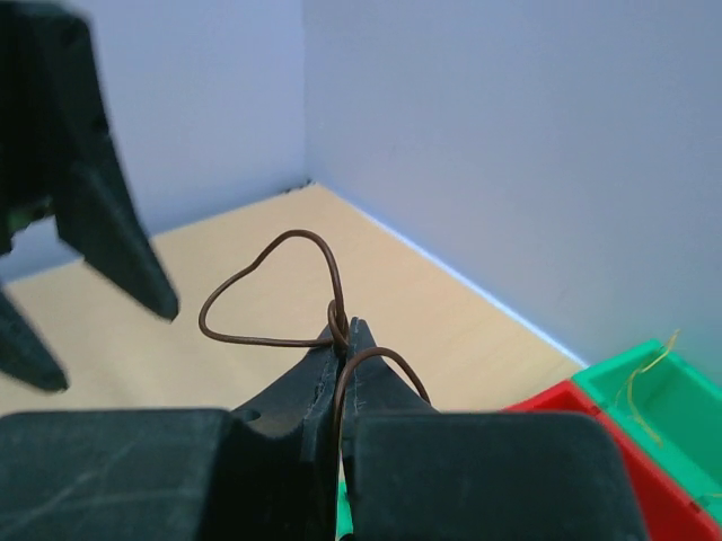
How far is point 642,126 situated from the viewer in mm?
379

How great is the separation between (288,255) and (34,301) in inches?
12.42

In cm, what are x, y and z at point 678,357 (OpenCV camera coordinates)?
(30.6, 8.2, 42.8)

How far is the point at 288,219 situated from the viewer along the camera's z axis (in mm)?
712

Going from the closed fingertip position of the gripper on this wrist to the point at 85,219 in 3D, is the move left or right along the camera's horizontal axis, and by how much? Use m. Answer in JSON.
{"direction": "left", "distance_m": 0.112}

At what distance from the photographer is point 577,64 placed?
0.399m

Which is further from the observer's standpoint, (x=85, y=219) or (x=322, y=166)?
(x=322, y=166)

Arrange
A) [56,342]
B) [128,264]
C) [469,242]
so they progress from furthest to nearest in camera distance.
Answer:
[469,242]
[56,342]
[128,264]

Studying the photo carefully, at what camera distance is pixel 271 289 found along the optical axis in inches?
22.90

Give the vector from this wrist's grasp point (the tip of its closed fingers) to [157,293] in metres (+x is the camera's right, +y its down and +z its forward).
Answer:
(-0.081, -0.011, 0.036)

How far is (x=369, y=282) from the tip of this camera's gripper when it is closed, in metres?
0.457

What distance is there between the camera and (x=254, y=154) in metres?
0.743

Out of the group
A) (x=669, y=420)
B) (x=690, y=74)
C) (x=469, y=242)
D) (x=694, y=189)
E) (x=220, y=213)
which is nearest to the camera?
(x=690, y=74)

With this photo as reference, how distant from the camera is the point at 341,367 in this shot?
0.104 meters

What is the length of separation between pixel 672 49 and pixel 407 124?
30.6 centimetres

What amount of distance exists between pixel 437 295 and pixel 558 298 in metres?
0.151

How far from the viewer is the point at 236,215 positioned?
2.331 feet

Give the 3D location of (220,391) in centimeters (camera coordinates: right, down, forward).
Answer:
(-14.6, 12.1, 45.4)

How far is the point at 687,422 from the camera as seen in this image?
1.376 feet

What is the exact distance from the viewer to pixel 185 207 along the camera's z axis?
0.710m

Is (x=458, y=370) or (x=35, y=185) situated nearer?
(x=35, y=185)

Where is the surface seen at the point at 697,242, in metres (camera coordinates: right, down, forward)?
(0.290, -0.027, 0.381)

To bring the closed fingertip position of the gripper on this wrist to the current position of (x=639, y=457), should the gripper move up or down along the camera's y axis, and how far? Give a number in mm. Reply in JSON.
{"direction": "down", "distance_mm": 123}

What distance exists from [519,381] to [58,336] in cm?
51.7

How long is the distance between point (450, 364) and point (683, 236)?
255 millimetres

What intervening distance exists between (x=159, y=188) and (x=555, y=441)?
0.723 m

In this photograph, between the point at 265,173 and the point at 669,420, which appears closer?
the point at 669,420
